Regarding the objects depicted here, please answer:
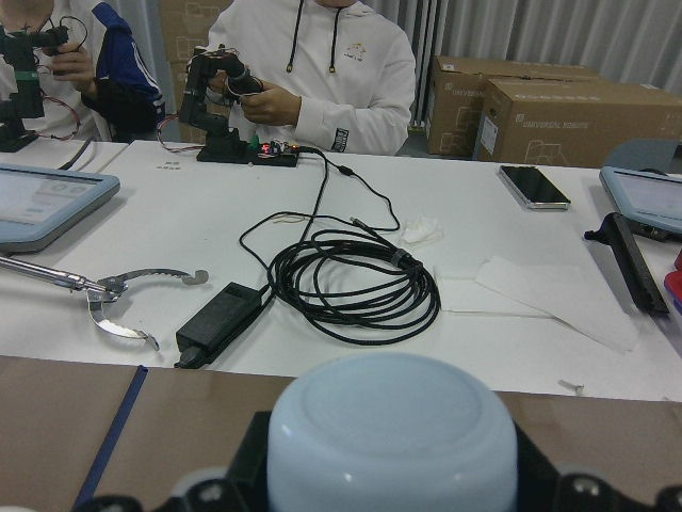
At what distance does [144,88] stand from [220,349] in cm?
105.3

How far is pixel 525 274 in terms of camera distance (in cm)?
70.5

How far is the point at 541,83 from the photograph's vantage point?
2.556 metres

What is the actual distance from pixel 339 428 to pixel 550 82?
2865mm

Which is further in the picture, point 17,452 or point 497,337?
point 497,337

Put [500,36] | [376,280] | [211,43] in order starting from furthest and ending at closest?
[500,36] > [211,43] > [376,280]

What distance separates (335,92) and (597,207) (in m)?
0.667

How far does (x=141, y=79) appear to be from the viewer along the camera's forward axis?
1.345 m

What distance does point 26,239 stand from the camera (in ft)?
2.184

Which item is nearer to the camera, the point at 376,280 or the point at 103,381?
the point at 103,381

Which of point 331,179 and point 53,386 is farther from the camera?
point 331,179

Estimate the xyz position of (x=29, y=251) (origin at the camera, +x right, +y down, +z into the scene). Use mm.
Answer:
(-436, -7, 686)

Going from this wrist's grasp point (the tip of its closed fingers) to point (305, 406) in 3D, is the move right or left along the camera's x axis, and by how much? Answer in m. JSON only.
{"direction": "left", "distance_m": 0.020}

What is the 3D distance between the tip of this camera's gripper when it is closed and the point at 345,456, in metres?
0.065

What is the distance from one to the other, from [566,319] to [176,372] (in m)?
0.473

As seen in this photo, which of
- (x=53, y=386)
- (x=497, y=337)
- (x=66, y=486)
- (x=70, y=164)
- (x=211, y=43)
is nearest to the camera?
(x=66, y=486)

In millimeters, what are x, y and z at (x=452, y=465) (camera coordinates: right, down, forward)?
(21, 41, 97)

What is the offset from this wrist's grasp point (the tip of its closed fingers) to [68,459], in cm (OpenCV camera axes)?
(-21.4, 9.2, 20.3)

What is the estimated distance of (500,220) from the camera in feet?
2.738

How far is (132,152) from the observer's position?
1.002 m

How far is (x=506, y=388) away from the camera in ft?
1.758

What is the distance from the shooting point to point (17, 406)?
0.397 metres

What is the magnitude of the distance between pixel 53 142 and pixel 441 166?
2.616ft

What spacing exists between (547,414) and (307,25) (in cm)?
110.5

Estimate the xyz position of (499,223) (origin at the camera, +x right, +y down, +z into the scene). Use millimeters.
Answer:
(259, -54, 824)

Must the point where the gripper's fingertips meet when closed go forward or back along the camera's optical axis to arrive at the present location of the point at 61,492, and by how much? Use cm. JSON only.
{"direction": "forward", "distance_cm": 18.1}

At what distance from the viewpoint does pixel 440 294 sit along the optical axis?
0.661m
